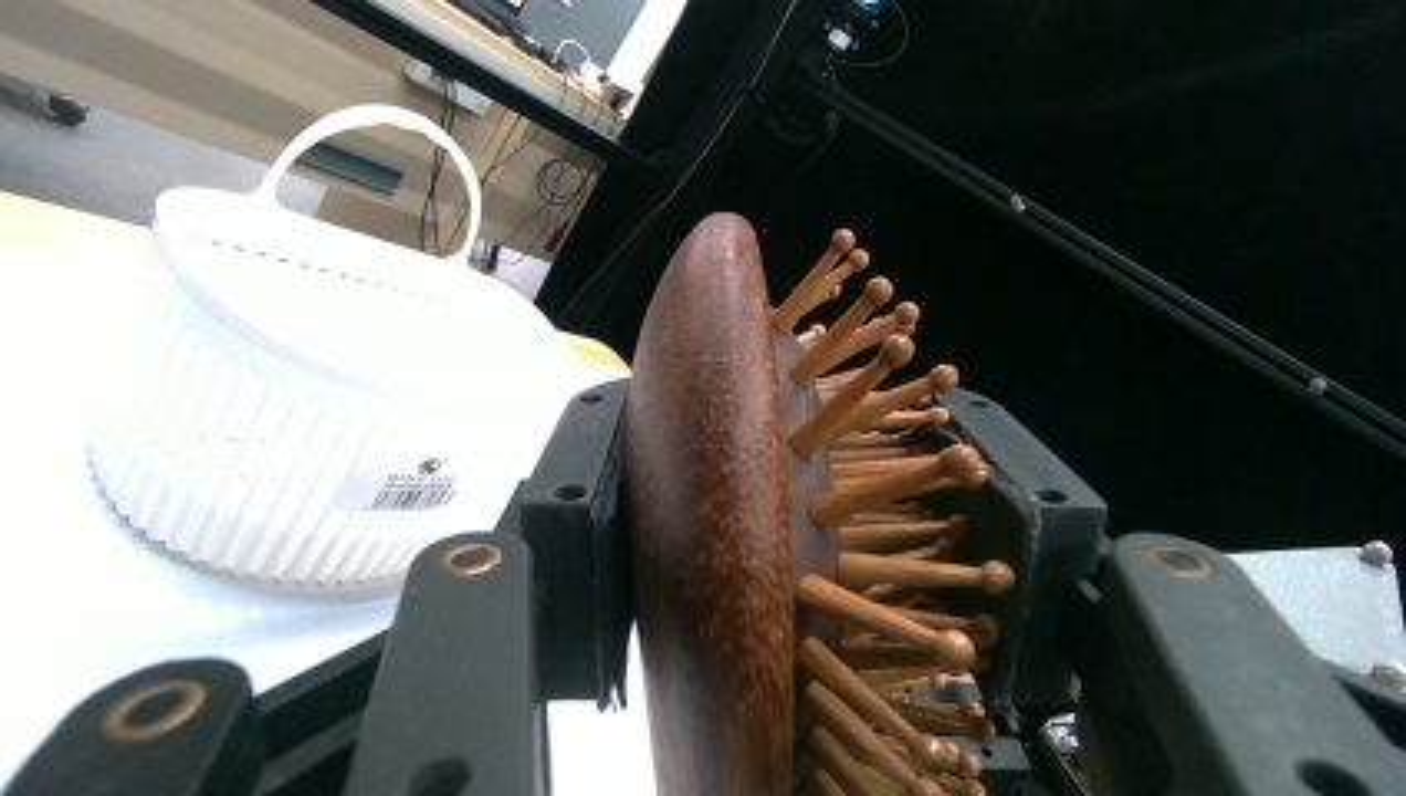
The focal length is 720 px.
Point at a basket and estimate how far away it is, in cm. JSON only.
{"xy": [323, 429], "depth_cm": 23.0}
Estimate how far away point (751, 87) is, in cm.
144.0
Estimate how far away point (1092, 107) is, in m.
1.21
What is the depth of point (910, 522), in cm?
9.3
